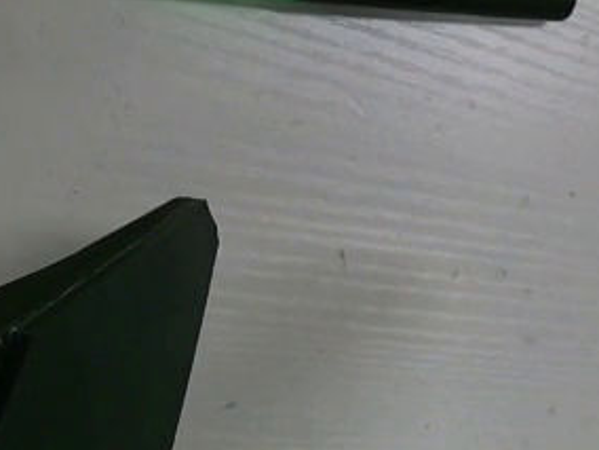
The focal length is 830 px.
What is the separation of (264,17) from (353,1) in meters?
0.021

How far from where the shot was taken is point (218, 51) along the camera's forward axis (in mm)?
187

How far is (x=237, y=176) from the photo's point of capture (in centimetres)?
19.2

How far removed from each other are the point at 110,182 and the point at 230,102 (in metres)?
0.031

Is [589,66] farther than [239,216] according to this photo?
Yes

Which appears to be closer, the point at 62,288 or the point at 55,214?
the point at 62,288

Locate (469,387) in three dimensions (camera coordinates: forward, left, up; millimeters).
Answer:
(213, -44, -41)

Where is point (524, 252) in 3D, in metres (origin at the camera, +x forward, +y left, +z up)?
(0.213, -0.059, -0.007)

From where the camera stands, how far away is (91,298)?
4.26 inches

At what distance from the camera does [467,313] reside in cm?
21.0

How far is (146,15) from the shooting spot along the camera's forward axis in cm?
18.3

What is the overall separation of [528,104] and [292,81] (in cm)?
6.4

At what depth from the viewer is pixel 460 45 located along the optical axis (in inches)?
7.98

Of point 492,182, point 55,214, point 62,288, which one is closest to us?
point 62,288

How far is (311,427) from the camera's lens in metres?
0.202

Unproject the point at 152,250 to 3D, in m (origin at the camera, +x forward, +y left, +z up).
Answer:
(0.127, 0.021, -0.003)

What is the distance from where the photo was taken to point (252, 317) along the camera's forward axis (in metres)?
0.196

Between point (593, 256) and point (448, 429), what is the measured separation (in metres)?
0.060

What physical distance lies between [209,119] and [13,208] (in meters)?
0.043

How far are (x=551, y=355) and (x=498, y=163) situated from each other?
0.178 ft

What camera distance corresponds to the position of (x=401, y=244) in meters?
0.204

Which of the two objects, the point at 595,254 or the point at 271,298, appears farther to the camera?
the point at 595,254

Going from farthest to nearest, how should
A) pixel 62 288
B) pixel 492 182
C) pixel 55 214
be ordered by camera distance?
pixel 492 182 > pixel 55 214 > pixel 62 288
